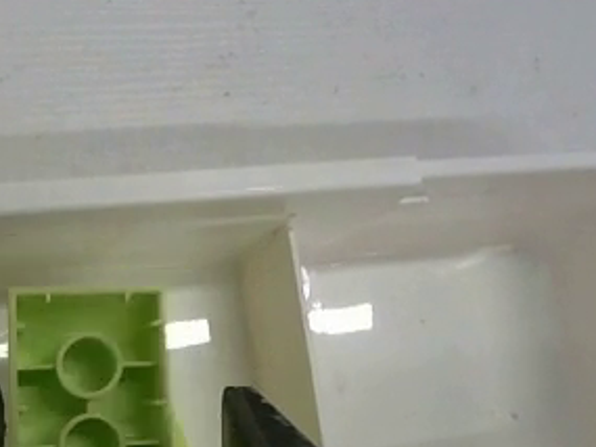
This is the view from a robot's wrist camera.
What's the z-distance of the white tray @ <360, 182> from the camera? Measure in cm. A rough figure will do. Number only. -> 18
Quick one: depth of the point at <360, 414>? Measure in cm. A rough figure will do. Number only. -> 23
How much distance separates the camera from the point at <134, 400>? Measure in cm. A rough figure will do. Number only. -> 15
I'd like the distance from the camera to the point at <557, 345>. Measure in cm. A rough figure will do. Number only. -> 26
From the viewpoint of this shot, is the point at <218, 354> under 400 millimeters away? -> Yes
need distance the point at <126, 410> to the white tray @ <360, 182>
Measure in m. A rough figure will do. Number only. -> 0.07
